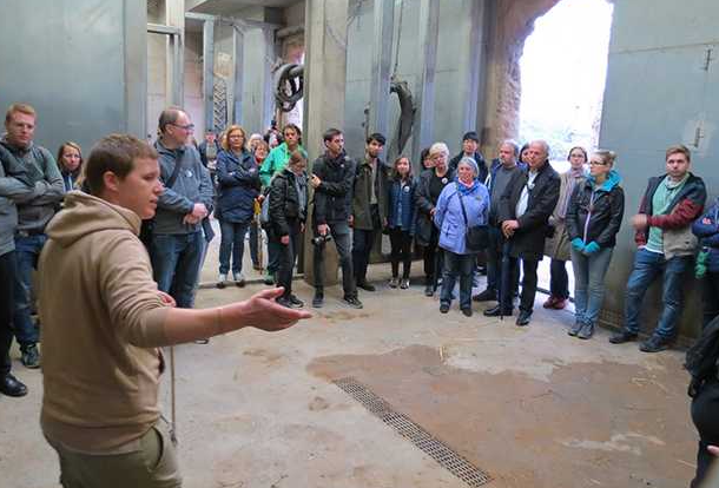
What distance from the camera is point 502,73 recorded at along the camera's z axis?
7.33 m

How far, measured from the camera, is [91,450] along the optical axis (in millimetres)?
1384

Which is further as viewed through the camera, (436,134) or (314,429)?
(436,134)

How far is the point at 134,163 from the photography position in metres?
1.46

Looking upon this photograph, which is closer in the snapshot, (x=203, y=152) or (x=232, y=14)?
(x=203, y=152)

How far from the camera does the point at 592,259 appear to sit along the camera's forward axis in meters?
4.99

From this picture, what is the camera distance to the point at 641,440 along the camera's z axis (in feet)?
10.9

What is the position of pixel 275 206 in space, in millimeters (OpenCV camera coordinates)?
(-739, -326, 5147)

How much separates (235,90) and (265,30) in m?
1.58

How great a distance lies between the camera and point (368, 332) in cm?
480

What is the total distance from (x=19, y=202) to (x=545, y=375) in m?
3.51

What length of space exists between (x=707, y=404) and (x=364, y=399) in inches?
81.5

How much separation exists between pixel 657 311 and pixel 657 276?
0.33m

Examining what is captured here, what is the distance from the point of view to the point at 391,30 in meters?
6.23

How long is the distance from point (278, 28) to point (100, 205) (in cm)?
1130

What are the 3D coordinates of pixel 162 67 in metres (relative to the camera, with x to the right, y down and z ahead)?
(-5.06, -4.51, 14.89)

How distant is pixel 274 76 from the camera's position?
1040cm

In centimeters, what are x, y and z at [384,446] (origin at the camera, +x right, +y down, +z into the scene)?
(13, 104, 308)

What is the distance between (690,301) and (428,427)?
2.75 meters

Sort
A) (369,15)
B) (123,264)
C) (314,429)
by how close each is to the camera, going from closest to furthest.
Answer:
(123,264) → (314,429) → (369,15)

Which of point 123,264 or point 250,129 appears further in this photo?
point 250,129

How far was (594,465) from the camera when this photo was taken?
3.05 meters

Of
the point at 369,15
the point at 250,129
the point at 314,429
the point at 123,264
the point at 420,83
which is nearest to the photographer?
the point at 123,264
